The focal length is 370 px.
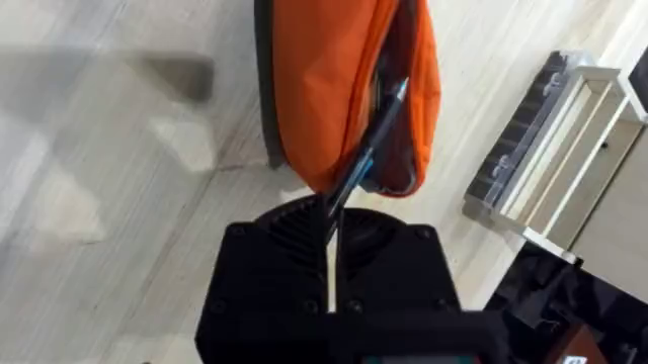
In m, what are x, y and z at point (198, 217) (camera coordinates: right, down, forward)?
(-0.098, 0.032, 0.281)

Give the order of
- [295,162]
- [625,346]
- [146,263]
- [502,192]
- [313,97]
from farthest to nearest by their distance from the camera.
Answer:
[625,346], [502,192], [146,263], [295,162], [313,97]

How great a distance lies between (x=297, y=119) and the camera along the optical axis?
233 millimetres

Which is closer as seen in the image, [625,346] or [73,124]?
[73,124]

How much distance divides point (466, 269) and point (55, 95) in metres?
0.463

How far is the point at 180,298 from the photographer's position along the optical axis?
11.68 inches

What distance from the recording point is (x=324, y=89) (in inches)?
8.57

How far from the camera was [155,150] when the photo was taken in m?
0.250

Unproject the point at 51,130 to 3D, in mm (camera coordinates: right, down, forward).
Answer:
(-164, -27, 219)

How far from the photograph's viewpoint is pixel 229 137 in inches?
10.70

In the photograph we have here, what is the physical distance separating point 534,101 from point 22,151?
45.8 cm

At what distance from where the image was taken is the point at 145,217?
0.859 feet

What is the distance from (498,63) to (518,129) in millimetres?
80

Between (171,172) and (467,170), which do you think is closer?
(171,172)

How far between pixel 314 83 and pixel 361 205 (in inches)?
6.48

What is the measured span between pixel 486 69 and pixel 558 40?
0.117 meters

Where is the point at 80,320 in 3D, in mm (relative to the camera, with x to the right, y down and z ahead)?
(-177, 103, 264)

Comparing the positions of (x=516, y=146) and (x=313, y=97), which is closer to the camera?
(x=313, y=97)

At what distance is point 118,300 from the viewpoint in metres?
0.273

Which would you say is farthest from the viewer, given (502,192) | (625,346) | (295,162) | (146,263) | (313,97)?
(625,346)

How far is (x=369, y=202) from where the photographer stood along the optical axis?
1.178 ft

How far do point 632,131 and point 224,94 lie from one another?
448mm

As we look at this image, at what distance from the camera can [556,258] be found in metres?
2.387
